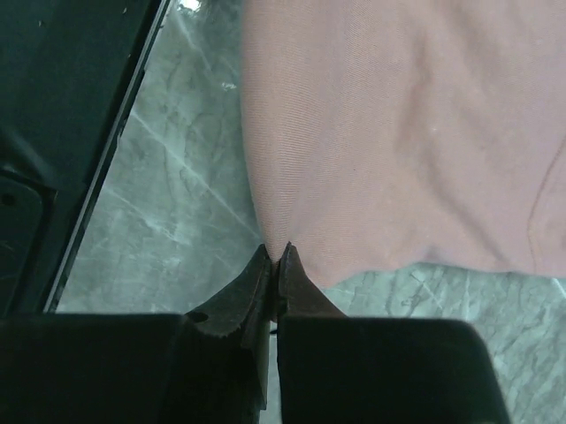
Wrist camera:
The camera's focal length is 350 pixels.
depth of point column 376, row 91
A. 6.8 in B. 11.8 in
A. 6.8 in
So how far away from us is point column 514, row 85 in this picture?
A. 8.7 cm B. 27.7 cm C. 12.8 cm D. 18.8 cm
D. 18.8 cm
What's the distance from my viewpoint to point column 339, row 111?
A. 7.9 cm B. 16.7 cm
B. 16.7 cm
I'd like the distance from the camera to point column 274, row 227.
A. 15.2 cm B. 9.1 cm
A. 15.2 cm
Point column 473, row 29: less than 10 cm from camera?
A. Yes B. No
B. No
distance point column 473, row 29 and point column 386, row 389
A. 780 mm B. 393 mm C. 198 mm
C. 198 mm
